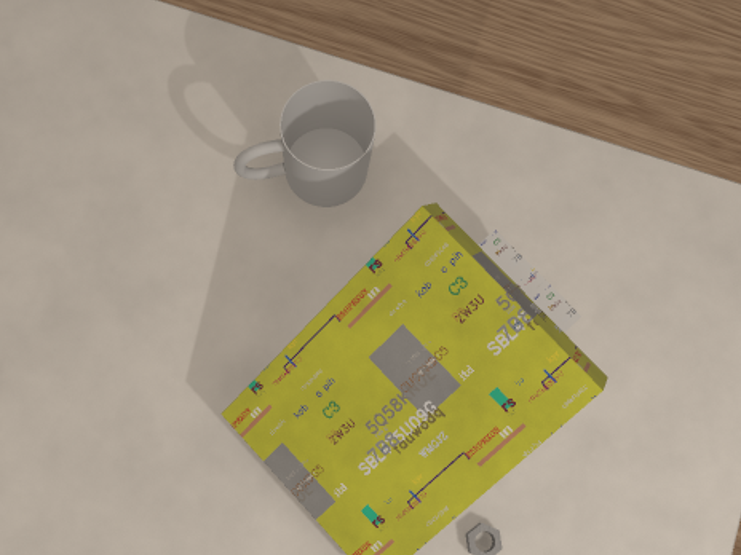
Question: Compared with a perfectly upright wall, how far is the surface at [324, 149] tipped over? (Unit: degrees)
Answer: 90

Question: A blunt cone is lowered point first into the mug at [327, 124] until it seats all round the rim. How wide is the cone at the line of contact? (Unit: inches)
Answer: 3

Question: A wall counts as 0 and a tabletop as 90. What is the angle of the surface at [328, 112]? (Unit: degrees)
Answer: 1

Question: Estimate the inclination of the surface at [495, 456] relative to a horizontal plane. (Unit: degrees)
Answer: 29

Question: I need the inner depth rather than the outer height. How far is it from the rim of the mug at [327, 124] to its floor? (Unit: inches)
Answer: 4

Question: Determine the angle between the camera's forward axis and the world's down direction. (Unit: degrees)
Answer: 13

